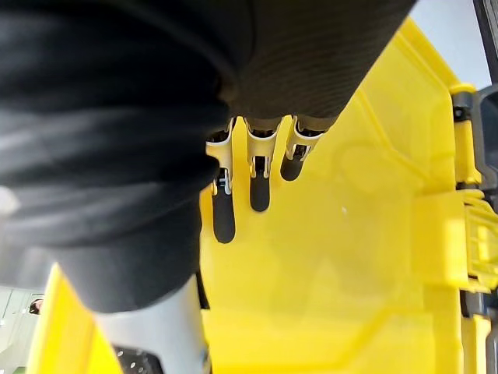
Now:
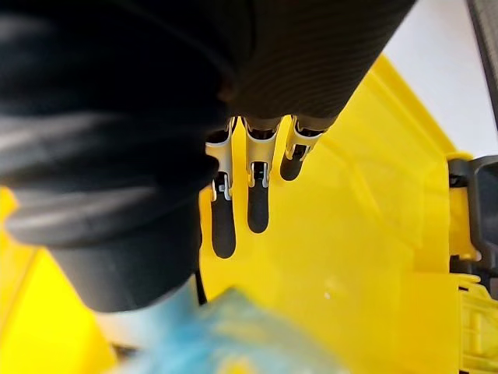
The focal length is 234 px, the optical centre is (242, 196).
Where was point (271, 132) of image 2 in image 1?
on the gripper
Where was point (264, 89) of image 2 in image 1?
on the gripper
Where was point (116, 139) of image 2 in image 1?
on the gripper
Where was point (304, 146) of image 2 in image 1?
on the gripper
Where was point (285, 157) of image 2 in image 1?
on the gripper
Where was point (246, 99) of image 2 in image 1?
on the gripper
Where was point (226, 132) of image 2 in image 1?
on the gripper
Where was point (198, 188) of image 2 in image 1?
on the gripper
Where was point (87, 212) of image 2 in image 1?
on the gripper
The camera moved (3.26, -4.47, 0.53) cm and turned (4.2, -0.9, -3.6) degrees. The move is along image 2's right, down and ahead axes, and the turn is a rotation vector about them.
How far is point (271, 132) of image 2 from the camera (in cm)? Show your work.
Match in image 1: it moves with the camera, so can't triangulate
Estimated depth ≈ 11.6 cm
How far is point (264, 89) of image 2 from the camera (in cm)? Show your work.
Match in image 1: it moves with the camera, so can't triangulate
Estimated depth ≈ 6.8 cm
